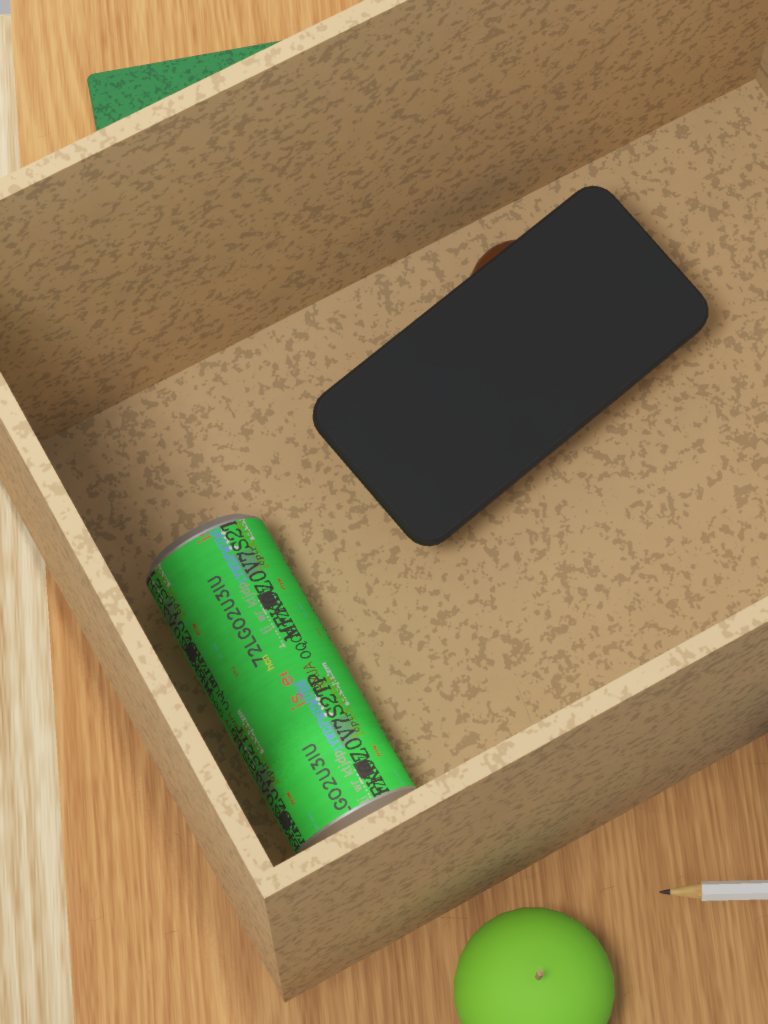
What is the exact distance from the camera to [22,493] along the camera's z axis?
3.154ft

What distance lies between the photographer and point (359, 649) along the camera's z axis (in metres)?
1.051

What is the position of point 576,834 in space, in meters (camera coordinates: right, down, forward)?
(0.076, 0.127, 1.017)

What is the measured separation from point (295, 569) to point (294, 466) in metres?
0.045

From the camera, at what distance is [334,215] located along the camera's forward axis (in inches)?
40.61

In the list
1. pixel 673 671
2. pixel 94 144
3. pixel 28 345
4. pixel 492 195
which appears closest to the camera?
pixel 673 671

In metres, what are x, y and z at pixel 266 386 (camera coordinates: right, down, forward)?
(-0.049, -0.053, 1.088)

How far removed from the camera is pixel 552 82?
102.8 centimetres

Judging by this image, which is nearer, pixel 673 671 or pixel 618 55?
pixel 673 671

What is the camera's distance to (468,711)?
3.422 feet

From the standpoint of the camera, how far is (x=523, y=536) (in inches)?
42.03

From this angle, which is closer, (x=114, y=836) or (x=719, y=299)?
(x=114, y=836)

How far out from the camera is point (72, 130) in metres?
1.130

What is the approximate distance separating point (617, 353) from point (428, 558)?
0.114 meters

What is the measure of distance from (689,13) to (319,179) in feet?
0.557

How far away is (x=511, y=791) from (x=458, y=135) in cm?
29.4

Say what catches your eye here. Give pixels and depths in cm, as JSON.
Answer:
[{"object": "can", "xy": [275, 679], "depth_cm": 99.2}]

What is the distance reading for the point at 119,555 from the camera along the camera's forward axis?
41.87 inches
